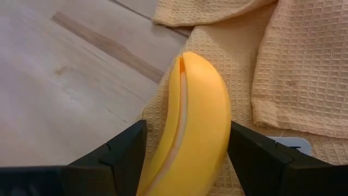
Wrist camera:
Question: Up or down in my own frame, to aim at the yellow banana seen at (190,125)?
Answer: Up

